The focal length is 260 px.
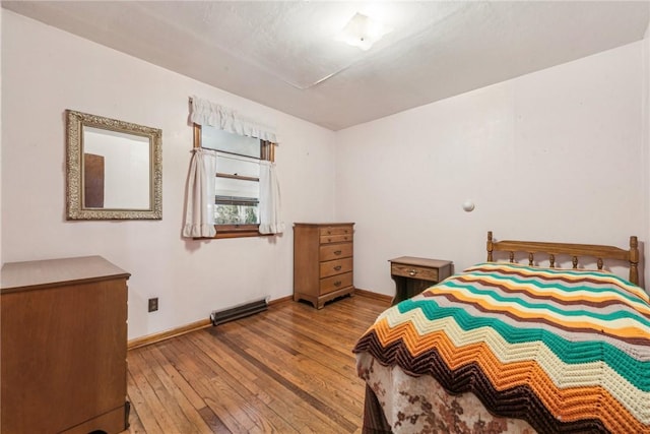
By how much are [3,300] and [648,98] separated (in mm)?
3908

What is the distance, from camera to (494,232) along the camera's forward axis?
259 cm

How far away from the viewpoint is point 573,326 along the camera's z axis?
38.7 inches

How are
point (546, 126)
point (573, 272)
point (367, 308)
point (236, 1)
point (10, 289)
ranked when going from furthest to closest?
point (367, 308) → point (546, 126) → point (573, 272) → point (236, 1) → point (10, 289)

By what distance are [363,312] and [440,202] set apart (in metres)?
1.51

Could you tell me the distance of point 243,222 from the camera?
9.72 ft

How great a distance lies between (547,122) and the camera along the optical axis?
2303mm

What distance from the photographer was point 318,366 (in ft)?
6.24

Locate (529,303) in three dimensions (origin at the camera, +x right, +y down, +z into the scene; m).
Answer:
(1.00, 0.42, 1.28)

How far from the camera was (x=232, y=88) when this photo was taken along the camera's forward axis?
2684mm

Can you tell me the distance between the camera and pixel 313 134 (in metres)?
3.73

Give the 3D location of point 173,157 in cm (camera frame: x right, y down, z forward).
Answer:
(-138, -54, 238)

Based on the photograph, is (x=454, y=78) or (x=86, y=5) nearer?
(x=86, y=5)

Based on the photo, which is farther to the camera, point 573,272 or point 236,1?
point 573,272

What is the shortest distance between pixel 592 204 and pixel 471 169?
968 millimetres

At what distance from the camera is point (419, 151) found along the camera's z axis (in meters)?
3.12

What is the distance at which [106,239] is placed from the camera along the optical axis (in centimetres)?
202

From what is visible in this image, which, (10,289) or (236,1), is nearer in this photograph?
(10,289)

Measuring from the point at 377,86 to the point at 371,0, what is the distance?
111 centimetres

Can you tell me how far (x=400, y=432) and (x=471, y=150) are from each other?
8.63 ft

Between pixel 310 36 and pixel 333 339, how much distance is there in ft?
7.95

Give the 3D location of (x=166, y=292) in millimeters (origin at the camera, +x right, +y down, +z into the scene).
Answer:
(-1410, 667, 2324)

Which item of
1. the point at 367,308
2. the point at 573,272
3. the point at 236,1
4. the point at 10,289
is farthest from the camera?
the point at 367,308
